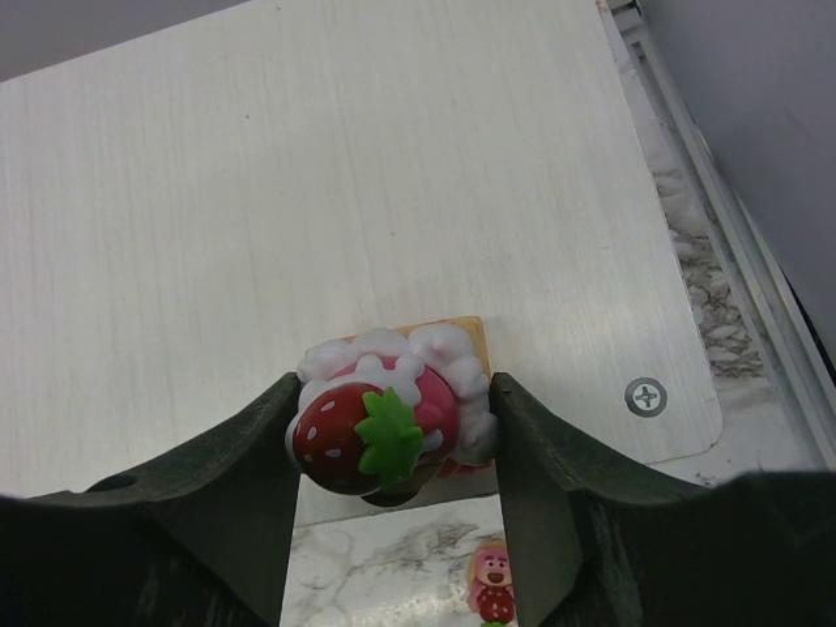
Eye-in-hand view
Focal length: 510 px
**Question:** Quick sanity check: is the strawberry-topped pink toy near 393,405 closer than 4 inches to the end effector tips?
**Answer:** yes

